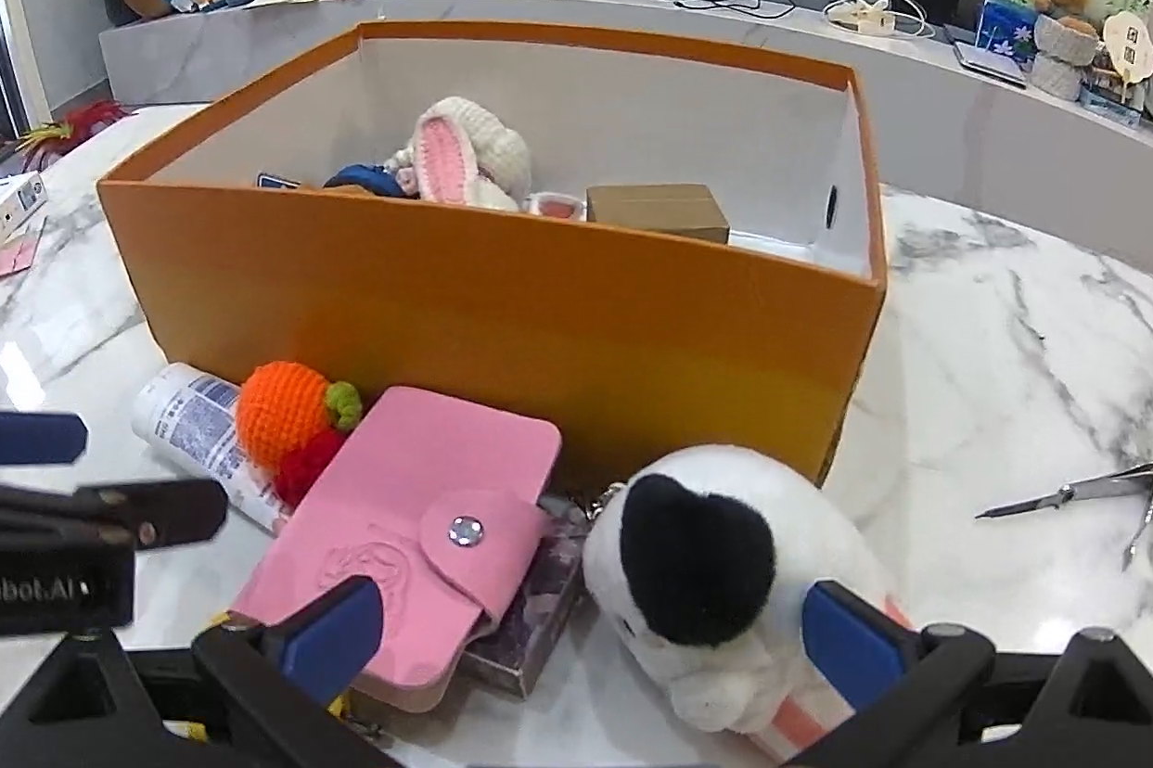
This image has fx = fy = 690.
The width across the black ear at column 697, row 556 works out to 40 millimeters.
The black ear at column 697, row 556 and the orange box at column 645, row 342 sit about 76 millimeters from each other.
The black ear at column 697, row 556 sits 164 millimeters from the camera.
